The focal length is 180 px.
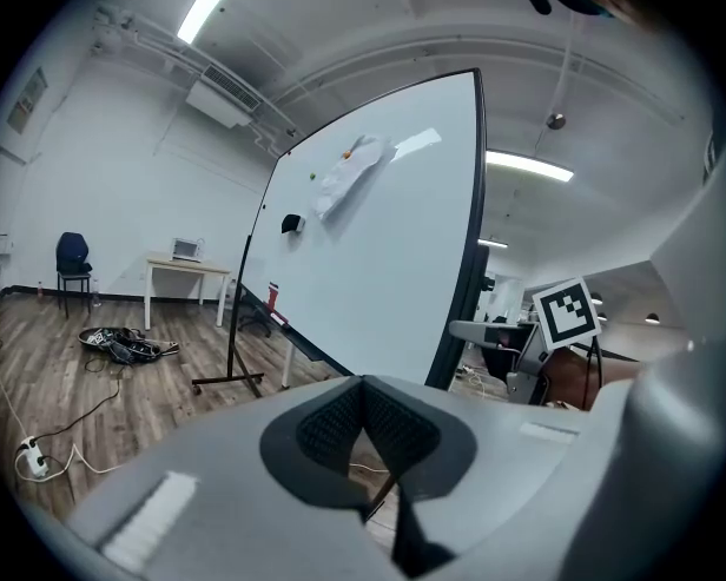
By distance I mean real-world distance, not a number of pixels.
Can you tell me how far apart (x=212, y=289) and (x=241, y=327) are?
1.11 m

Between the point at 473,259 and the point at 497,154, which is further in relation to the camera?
the point at 497,154

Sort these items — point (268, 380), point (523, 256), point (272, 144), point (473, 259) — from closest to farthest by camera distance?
1. point (473, 259)
2. point (268, 380)
3. point (272, 144)
4. point (523, 256)

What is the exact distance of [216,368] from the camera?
46.59 inches

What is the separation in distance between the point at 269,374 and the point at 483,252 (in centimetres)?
178.8

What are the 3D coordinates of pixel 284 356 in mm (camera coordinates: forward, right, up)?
(1820, -876, -740)

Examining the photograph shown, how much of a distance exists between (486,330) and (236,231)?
3.45m

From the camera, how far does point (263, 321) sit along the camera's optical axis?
2309 millimetres

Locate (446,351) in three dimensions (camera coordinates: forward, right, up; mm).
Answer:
(234, 120, -88)

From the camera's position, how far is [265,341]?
6.541 ft

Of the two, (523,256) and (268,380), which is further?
(523,256)

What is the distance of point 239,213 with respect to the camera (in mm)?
2508

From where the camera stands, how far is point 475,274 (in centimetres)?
23.0

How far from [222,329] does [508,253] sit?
650.9 centimetres

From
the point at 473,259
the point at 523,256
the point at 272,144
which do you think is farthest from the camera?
the point at 523,256

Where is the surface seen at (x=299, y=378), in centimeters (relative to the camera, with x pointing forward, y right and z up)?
(153.2, -60.0, -84.4)

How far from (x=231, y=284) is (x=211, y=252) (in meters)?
0.62

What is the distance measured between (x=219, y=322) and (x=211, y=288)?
953 mm

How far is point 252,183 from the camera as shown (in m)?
2.51

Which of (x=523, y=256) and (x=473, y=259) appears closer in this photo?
(x=473, y=259)

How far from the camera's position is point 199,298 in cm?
224.1

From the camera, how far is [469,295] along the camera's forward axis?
9.09 inches

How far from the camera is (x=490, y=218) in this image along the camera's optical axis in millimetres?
3994
